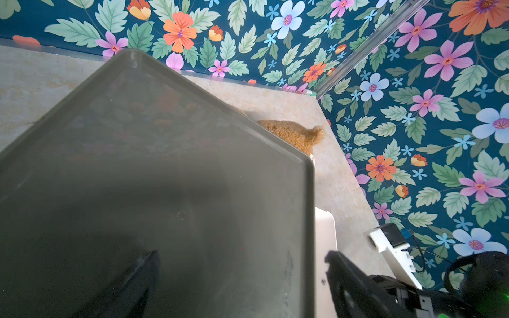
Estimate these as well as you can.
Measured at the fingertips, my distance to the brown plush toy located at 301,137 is 27.6 cm.
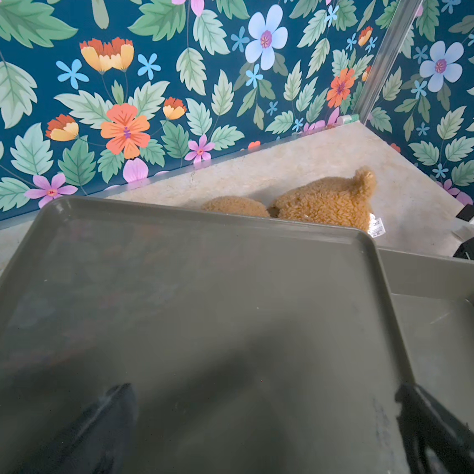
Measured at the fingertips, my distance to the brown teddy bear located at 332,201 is 26.2 cm.
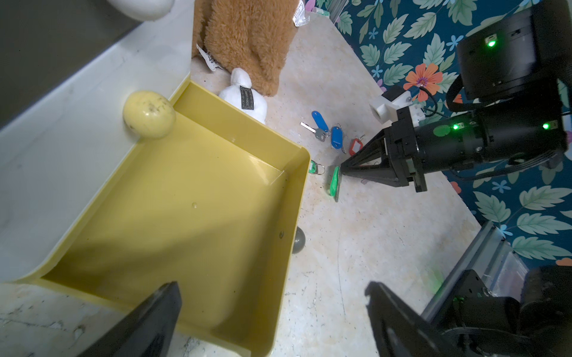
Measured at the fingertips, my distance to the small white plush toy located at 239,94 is 23.8 cm.
